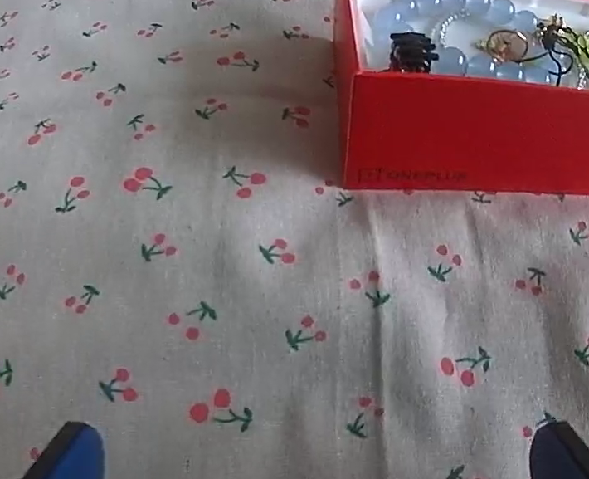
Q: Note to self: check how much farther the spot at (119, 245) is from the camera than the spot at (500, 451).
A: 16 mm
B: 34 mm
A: B
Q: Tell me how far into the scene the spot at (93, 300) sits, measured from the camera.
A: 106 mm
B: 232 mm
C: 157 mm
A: C
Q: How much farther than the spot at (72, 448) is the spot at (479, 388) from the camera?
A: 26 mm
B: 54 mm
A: B
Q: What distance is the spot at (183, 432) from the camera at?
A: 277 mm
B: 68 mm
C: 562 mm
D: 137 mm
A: D
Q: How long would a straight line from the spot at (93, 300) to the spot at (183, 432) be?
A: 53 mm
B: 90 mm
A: A
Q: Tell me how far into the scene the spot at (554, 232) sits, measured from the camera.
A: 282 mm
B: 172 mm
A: B
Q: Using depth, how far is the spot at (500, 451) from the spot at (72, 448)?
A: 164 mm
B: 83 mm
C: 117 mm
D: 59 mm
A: C
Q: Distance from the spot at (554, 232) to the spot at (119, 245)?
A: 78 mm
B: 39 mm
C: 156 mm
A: C
